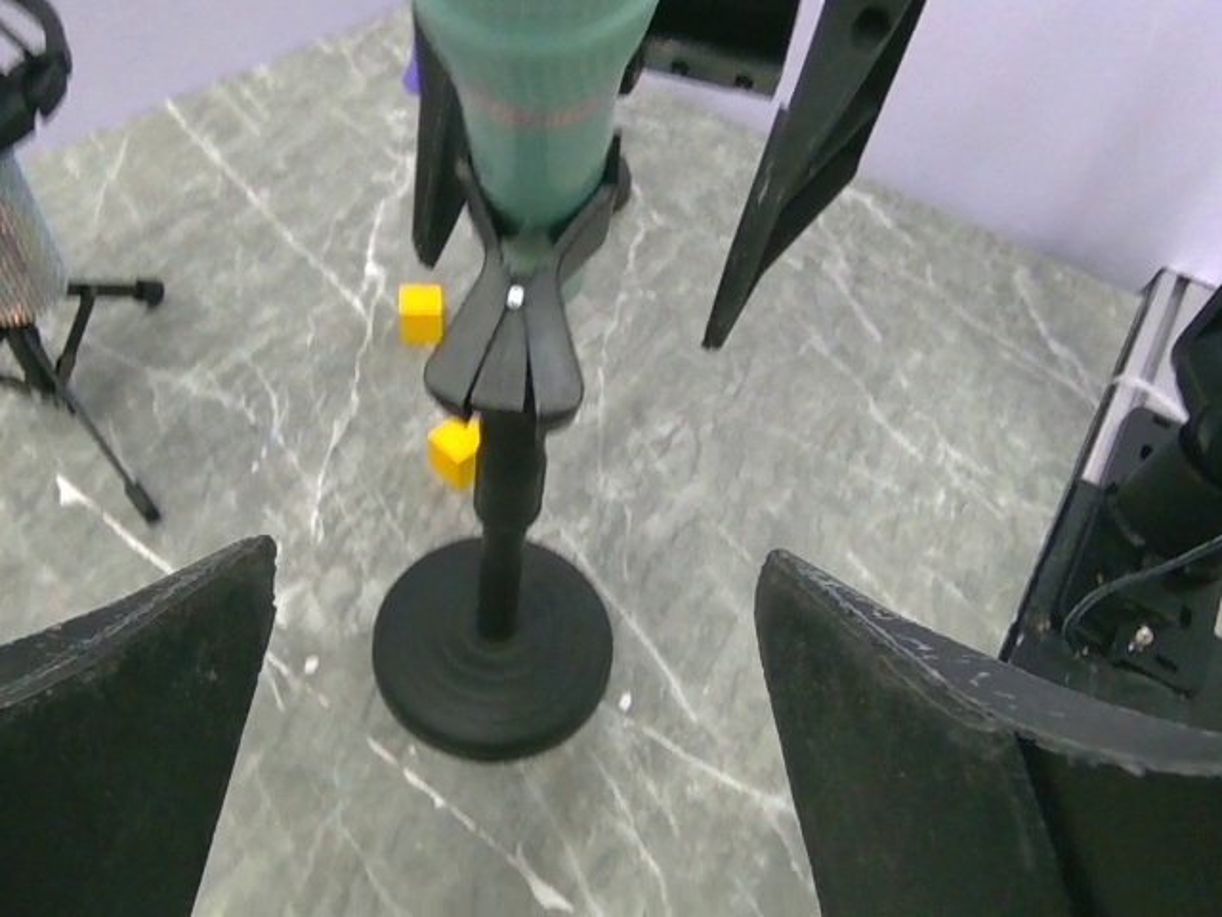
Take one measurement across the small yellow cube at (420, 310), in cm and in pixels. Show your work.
Actual size ≈ 3.7 cm
Opposite edges: (420, 283), (420, 344)
Size in pixels = 344 - 283 = 61 px
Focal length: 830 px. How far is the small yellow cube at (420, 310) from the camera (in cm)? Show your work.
Distance = focal length * actual size / size in pixels = 830 * 3.7 / 61 = 50.3 cm
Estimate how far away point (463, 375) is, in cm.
20.3
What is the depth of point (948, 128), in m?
0.67
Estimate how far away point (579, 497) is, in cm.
44.5
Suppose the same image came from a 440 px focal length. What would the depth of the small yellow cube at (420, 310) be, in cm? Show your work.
Distance = focal length * actual size / size in pixels = 440 * 3.7 / 61 = 26.7 cm
